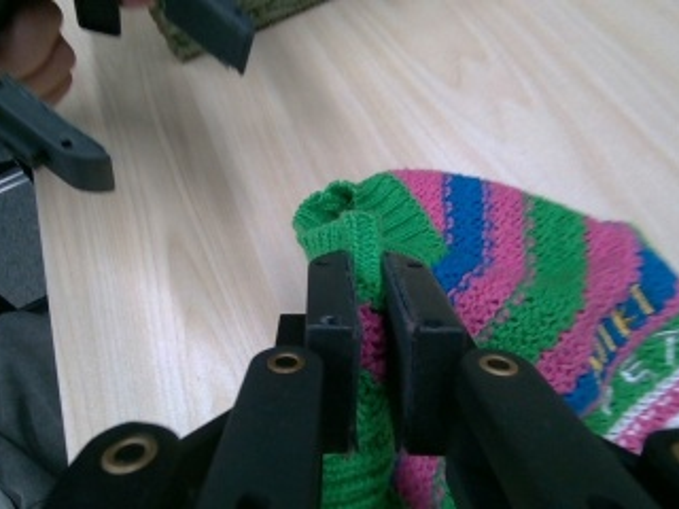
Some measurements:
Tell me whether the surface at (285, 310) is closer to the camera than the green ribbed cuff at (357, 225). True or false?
False
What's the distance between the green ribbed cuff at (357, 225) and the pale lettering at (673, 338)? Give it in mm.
Approx. 89 mm
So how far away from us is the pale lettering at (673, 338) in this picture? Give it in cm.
Approx. 12.6 cm
